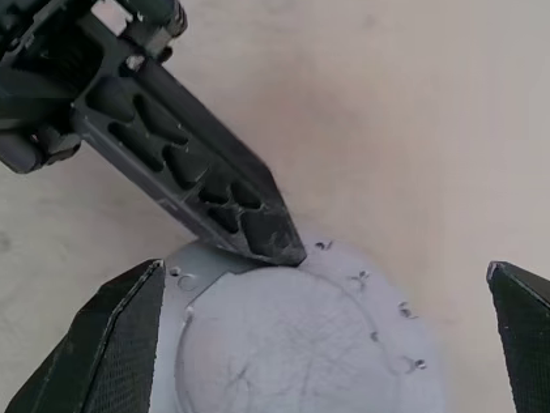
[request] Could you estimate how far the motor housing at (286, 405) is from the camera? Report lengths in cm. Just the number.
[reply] 13.3
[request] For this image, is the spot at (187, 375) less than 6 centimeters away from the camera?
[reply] No.
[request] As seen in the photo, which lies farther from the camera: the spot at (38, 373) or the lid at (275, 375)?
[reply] lid at (275, 375)
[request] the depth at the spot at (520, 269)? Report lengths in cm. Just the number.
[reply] 10.0
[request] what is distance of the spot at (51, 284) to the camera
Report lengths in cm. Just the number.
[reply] 15.9
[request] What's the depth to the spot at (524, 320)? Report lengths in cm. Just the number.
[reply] 8.9
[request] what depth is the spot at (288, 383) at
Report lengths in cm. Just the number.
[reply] 13.5
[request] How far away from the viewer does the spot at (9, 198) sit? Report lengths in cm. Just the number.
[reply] 17.2
